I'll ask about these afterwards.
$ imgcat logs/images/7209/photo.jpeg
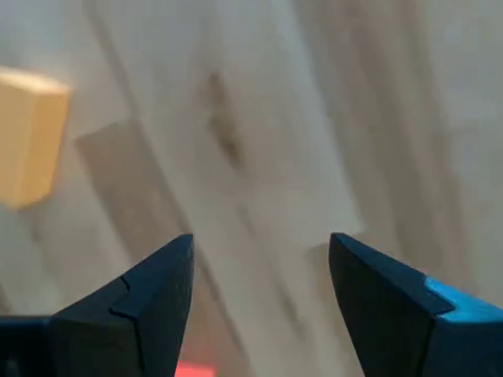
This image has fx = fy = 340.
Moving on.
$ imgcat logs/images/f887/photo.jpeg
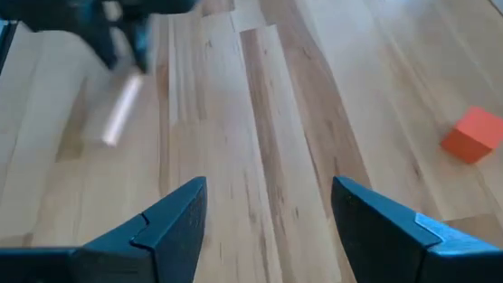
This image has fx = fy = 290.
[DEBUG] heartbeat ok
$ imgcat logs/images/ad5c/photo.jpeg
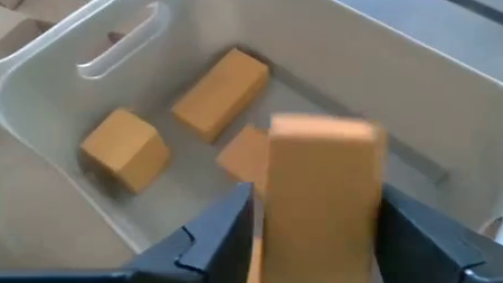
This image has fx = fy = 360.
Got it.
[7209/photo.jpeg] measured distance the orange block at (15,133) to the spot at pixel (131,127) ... 5.2 cm.
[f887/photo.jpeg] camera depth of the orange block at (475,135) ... 22.9 cm.
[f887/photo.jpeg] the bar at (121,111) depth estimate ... 31.7 cm.
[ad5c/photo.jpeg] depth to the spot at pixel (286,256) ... 9.2 cm.
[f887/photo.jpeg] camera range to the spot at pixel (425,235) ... 6.5 cm.
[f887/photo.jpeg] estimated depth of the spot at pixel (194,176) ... 27.2 cm.
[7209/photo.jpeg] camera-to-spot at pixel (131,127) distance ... 17.4 cm.
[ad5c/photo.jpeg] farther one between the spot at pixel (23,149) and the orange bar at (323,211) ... The spot at pixel (23,149).
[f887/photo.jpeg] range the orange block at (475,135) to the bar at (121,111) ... 32.9 cm.
